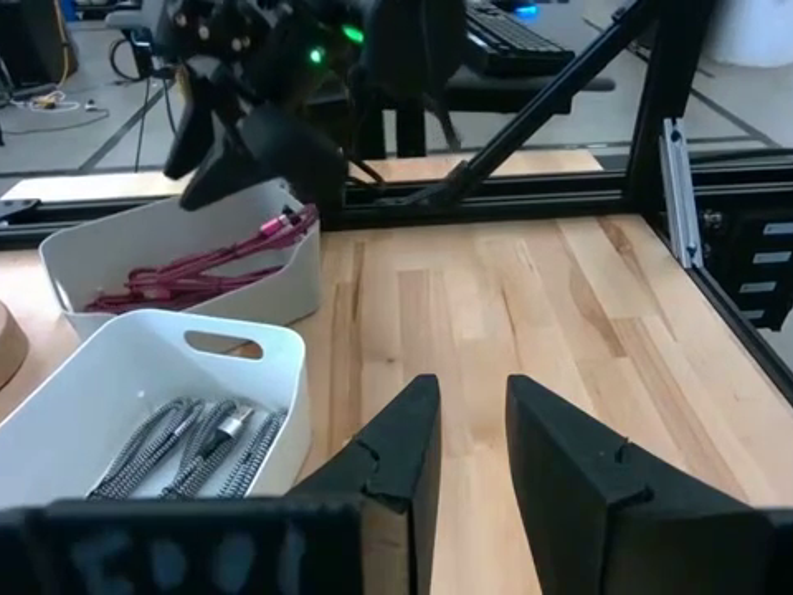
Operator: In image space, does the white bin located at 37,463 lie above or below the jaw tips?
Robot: Below
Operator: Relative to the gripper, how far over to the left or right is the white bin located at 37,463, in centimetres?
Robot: Left: 22.7cm
